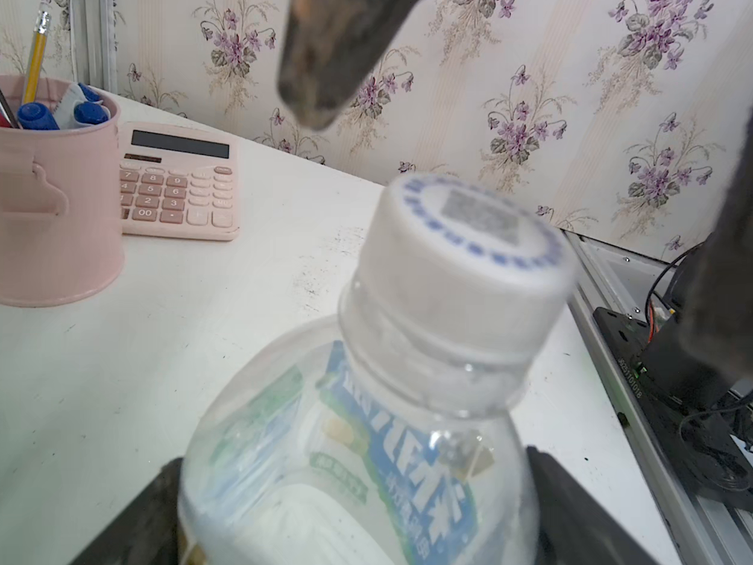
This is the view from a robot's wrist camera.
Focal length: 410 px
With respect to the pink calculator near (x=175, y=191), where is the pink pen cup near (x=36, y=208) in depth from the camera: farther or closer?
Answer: closer
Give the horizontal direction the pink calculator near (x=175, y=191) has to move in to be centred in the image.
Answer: right
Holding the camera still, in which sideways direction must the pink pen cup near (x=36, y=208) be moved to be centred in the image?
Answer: right
